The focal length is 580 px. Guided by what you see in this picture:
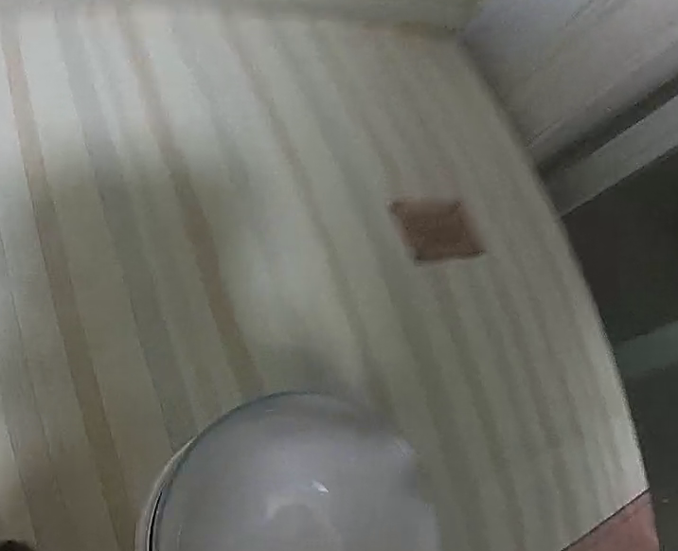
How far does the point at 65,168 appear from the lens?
0.29 meters

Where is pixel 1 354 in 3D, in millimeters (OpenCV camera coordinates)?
(-156, 32, 235)

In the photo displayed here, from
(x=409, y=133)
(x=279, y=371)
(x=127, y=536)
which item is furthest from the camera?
(x=409, y=133)

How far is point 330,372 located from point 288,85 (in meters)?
0.21

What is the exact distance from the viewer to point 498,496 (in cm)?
34.5

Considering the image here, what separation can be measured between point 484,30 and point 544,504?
0.45 metres

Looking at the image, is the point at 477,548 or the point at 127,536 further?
the point at 477,548

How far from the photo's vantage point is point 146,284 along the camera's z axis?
0.937ft

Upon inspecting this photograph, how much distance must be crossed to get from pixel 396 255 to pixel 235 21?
0.21 metres

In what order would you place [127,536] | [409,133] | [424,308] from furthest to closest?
1. [409,133]
2. [424,308]
3. [127,536]

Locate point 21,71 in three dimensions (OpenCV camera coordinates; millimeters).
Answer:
(-182, -137, 304)

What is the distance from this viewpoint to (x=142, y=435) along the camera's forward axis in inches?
9.97

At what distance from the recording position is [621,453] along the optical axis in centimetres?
43.0

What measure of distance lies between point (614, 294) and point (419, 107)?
0.30 metres

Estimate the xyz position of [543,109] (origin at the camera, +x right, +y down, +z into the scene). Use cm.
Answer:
(20.5, -17.1, 53.5)

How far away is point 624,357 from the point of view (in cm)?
57.8

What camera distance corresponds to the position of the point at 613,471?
0.42 meters

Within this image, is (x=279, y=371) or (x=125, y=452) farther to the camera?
(x=279, y=371)

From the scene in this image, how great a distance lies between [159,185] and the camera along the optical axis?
0.31 metres

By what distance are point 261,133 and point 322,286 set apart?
10.9cm

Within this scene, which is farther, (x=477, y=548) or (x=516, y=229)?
(x=516, y=229)

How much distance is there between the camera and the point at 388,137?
0.42 m

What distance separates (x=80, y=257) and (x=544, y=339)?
12.95 inches
